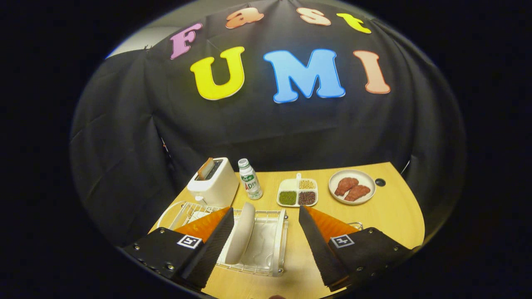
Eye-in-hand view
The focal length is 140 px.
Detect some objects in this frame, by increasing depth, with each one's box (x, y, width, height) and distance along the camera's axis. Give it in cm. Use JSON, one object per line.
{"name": "brown meat piece", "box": [344, 185, 27, 17], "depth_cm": 41.8}
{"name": "white toaster", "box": [187, 157, 52, 51], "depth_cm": 44.2}
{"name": "blue letter", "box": [264, 49, 81, 54], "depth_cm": 44.7}
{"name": "white bottle", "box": [238, 158, 25, 42], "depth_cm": 46.7}
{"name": "white plate", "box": [329, 169, 47, 36], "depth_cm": 47.2}
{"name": "brown meat piece", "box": [335, 177, 24, 19], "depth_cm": 47.5}
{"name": "bread slice", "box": [197, 157, 17, 23], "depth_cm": 47.9}
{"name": "white divided tray", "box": [277, 173, 41, 34], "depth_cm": 55.3}
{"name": "yellow letter", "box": [190, 47, 54, 53], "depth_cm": 55.9}

